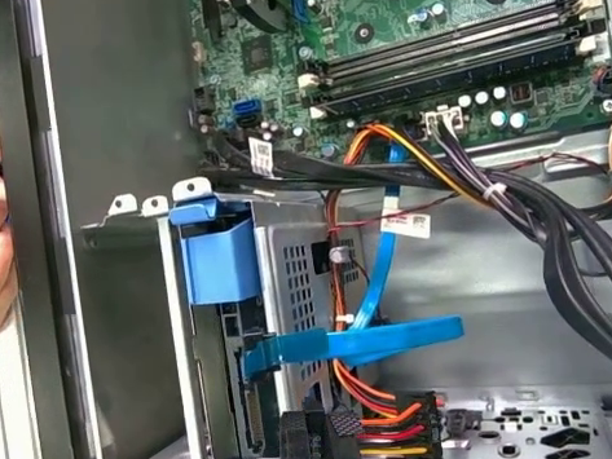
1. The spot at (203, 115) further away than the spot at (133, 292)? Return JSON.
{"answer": true}
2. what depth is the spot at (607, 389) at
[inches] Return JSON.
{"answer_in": 11.2}
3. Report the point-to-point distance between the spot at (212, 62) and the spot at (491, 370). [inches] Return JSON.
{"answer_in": 10.6}
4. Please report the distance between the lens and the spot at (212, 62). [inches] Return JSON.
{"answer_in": 13.9}
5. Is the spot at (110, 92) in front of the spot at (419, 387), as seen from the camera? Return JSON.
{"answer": true}
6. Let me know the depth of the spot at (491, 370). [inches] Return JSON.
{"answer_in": 12.2}
